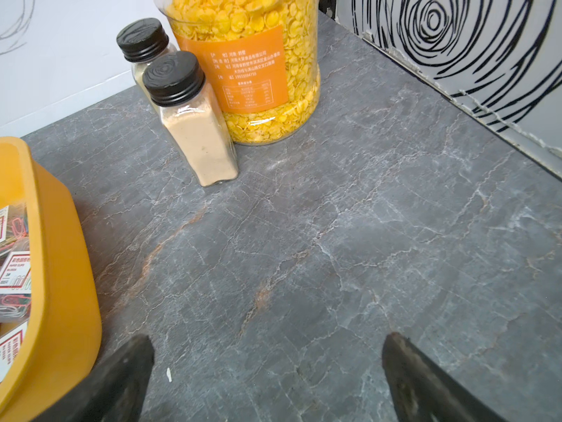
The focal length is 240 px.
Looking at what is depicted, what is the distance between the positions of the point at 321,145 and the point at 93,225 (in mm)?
256

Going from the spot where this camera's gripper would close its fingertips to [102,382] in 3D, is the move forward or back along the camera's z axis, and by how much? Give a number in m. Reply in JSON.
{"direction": "back", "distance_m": 0.029}

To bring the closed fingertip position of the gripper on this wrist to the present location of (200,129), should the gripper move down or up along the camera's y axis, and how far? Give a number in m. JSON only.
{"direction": "up", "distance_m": 0.111}

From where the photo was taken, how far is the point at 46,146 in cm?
31.6

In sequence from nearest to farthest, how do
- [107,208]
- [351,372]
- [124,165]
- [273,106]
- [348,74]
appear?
1. [351,372]
2. [273,106]
3. [107,208]
4. [124,165]
5. [348,74]

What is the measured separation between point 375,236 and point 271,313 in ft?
0.334

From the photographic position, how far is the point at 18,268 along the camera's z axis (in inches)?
7.60

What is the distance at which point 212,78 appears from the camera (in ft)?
0.643

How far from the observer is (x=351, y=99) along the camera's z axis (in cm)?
27.7

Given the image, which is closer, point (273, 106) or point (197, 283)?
point (197, 283)

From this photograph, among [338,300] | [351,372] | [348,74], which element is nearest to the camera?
[351,372]

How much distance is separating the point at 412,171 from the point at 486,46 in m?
0.167

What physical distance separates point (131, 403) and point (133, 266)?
160mm

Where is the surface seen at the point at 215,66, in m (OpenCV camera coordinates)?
(-0.053, -0.108, 0.187)

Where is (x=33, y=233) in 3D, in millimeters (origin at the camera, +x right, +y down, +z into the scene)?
(-173, 14, 154)

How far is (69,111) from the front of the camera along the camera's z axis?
373mm

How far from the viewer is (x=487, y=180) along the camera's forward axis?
211 millimetres

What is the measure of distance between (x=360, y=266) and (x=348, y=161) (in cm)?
9.8

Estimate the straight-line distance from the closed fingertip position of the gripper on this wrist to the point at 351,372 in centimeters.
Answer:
9.5

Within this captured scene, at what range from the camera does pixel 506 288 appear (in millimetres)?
172

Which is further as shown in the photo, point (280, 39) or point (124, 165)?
point (124, 165)

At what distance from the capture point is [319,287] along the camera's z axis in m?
0.186

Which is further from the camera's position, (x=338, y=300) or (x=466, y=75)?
(x=466, y=75)

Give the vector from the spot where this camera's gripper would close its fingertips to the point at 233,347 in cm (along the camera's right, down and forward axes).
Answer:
(-3.1, 4.4, 7.8)

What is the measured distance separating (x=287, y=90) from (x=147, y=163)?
182 millimetres

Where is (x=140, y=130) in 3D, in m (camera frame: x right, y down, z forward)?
(-0.188, -0.099, 0.303)

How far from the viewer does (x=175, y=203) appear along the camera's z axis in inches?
9.49
